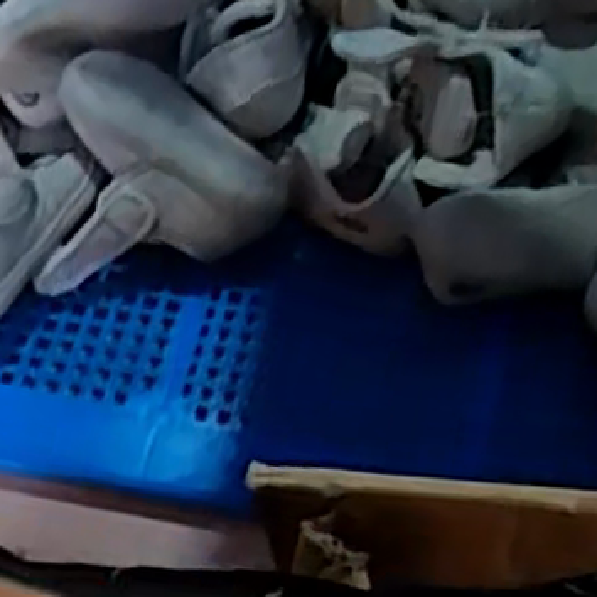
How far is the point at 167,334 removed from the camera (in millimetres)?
823

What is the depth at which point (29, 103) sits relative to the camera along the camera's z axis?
33.31 inches

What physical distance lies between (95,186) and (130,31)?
0.335 ft

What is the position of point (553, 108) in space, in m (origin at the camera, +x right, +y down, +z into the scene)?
(0.154, -0.114, 0.755)

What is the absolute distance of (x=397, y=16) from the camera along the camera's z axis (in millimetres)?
785

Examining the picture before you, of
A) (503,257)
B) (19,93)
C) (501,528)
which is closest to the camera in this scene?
(501,528)

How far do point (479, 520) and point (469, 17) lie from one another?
1.446ft

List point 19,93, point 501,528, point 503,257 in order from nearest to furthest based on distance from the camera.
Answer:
point 501,528 → point 503,257 → point 19,93

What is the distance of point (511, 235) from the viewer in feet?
2.465

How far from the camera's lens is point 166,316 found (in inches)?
32.52

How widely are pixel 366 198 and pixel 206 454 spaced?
0.616 feet

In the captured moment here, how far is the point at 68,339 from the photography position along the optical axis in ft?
2.714

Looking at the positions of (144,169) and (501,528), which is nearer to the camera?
(501,528)

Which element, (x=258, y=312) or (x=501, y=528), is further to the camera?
(x=258, y=312)

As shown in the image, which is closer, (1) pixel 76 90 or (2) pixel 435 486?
(2) pixel 435 486

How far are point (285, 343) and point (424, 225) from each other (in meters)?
0.120

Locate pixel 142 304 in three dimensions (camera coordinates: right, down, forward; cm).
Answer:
(-10.1, 0.4, 83.1)

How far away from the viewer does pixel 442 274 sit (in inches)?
30.88

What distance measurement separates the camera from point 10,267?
2.542 feet

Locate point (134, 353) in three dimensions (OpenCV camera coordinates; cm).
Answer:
(-10.6, 3.6, 82.1)

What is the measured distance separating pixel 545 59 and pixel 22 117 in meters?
0.345

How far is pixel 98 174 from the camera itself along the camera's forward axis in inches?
31.19

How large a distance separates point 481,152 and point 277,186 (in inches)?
5.19
